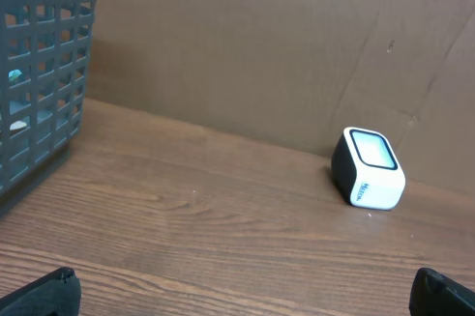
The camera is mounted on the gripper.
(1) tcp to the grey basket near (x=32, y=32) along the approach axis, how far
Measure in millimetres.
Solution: 200 millimetres.
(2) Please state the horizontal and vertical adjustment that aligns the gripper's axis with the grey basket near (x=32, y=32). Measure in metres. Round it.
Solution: Left by 0.17 metres / up by 0.07 metres.
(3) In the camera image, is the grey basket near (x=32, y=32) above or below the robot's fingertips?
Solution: Above.
